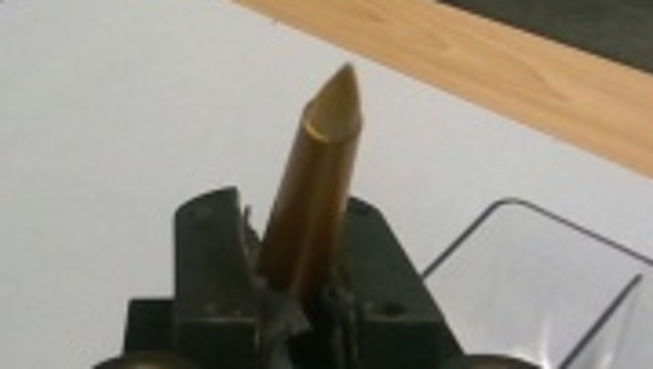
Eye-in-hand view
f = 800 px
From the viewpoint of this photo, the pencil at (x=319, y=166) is 8.2 cm away.
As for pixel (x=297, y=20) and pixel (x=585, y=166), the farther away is pixel (x=297, y=20).
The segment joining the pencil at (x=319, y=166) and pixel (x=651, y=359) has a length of 19.7 cm.
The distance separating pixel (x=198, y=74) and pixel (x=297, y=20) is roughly 10.4 cm.
